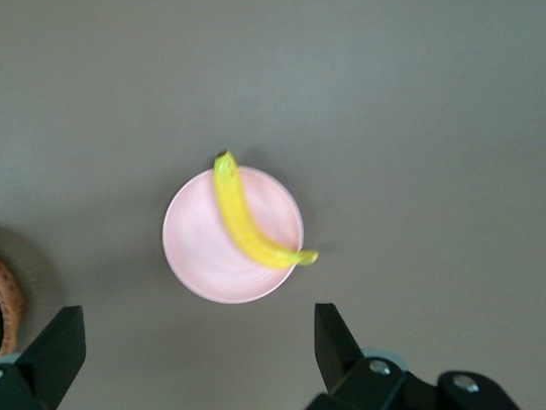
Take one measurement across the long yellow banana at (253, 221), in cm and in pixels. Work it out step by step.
True size ≈ 16.6 cm
Edges: (213, 175), (291, 265)
Size in the image = √((291 − 213)² + (265 − 175)²) = 119 px
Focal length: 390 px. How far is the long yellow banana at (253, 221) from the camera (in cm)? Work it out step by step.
Distance = focal length × true size / size in the image = 390 × 16.6 / 119 = 54.4 cm
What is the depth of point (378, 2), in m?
0.54
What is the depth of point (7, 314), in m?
0.54
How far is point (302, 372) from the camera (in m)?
0.60
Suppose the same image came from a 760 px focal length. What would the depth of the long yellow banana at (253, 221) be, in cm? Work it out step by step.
Distance = focal length × true size / size in the image = 760 × 16.6 / 119 = 106.0 cm
